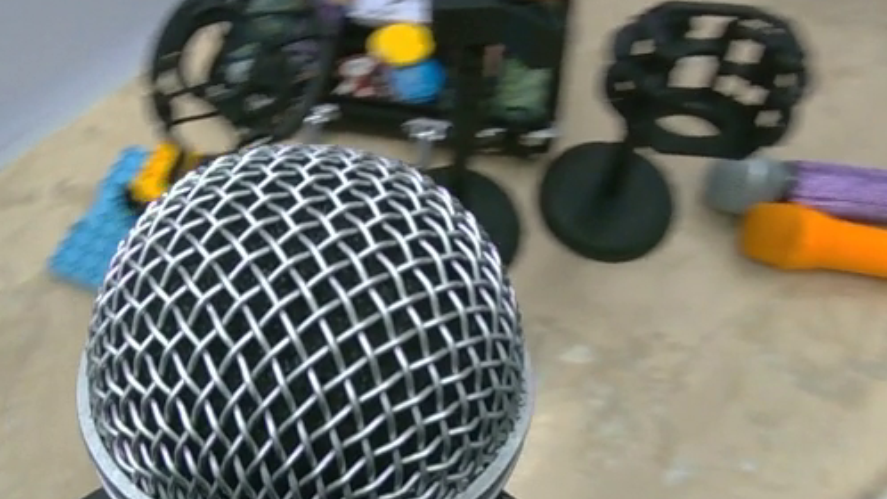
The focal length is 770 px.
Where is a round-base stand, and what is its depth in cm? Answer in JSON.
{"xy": [604, 220], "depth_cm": 58.8}
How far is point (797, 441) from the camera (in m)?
0.515
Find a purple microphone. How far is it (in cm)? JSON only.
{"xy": [871, 195], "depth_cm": 56.3}
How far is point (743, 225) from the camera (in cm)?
56.7
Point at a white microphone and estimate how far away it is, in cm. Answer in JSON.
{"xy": [305, 400], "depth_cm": 7.6}
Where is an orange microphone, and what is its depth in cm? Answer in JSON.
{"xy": [793, 237], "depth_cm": 54.0}
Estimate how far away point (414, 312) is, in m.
0.079
